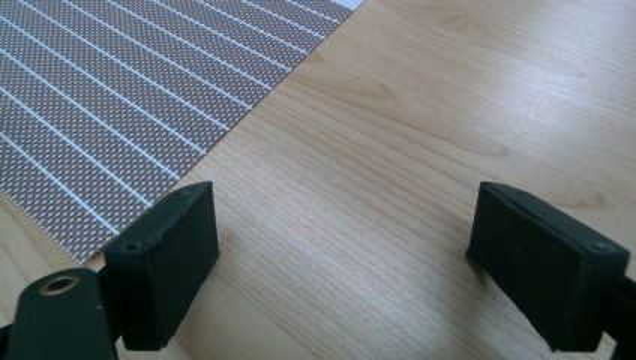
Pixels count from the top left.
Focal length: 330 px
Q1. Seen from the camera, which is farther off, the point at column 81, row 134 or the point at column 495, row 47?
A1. The point at column 495, row 47.

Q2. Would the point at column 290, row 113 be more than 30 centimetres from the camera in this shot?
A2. No.

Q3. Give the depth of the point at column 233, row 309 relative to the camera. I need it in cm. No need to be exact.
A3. Around 9 centimetres.

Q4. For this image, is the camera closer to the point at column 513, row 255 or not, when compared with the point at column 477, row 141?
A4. Yes.

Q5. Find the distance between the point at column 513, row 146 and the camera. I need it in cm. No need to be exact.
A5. Around 12 centimetres.

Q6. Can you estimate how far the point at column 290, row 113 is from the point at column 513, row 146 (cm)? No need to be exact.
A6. Around 8 centimetres.

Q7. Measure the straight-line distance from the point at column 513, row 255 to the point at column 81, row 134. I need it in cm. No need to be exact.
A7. Around 15 centimetres.

